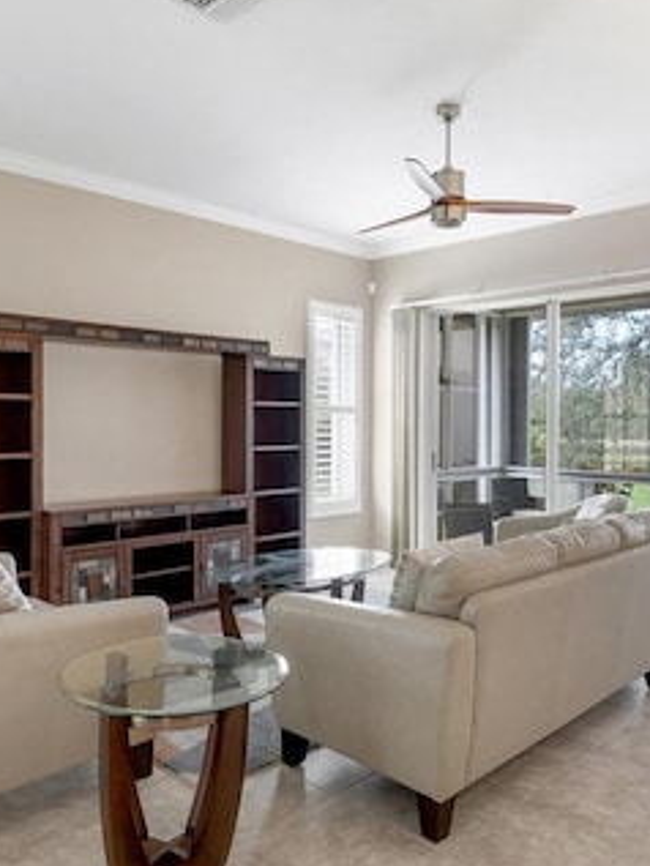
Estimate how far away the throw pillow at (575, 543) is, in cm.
295.7
